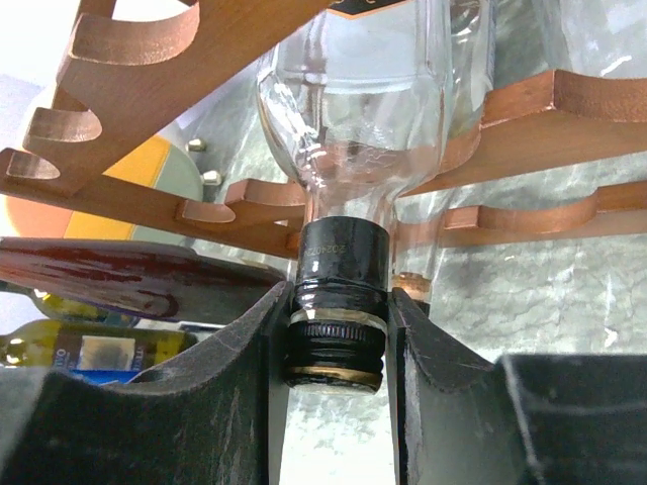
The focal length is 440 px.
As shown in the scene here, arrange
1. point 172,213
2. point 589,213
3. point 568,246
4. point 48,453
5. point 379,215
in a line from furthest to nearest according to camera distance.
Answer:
point 172,213
point 568,246
point 589,213
point 379,215
point 48,453

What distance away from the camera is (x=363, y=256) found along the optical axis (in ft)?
0.420

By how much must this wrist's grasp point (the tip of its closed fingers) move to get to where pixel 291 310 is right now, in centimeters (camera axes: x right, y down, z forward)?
(-1.6, 0.2, -1.7)

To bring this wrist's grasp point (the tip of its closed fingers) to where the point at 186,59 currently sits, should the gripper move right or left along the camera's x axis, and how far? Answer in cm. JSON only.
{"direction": "left", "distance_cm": 4.5}

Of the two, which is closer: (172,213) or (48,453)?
(48,453)

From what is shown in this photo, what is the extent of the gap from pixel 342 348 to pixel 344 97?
7.3 cm

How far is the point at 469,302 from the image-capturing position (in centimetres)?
30.4

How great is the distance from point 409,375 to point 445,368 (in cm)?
1.2

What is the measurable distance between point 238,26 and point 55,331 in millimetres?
540

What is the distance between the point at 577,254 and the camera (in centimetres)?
25.2

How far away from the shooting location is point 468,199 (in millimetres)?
316

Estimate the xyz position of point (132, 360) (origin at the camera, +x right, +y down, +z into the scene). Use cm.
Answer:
(-23.7, 14.7, 56.8)

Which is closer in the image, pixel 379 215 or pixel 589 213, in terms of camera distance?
pixel 379 215

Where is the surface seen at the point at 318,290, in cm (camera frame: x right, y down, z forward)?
(-0.1, 1.4, 12.7)

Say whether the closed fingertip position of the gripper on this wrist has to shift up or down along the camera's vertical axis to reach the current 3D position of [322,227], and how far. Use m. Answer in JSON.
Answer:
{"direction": "up", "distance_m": 0.022}

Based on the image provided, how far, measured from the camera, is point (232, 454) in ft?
0.253

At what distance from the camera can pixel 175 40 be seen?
0.409 feet

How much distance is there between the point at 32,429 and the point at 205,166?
0.759m

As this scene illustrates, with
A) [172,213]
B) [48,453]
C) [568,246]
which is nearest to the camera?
[48,453]

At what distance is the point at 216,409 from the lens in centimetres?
6.9

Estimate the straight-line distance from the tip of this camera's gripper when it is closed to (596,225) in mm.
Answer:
167

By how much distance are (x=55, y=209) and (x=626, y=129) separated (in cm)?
65.0

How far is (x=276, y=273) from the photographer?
19.20 inches

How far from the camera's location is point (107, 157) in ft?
0.725

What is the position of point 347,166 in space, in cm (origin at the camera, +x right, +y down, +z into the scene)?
(0.7, -2.3, 13.3)

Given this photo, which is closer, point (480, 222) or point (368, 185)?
point (368, 185)

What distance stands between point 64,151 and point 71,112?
0.022 metres
